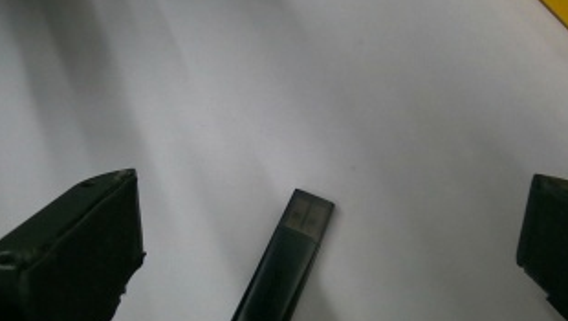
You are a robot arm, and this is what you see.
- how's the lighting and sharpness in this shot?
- It's fairly dim and a bit soft, with blurry shadows across the white surface.
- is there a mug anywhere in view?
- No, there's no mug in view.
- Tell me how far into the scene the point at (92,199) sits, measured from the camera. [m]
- 0.072 meters
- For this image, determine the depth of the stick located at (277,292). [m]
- 0.132 meters
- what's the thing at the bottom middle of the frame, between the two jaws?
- It looks like a dark USB flash drive.
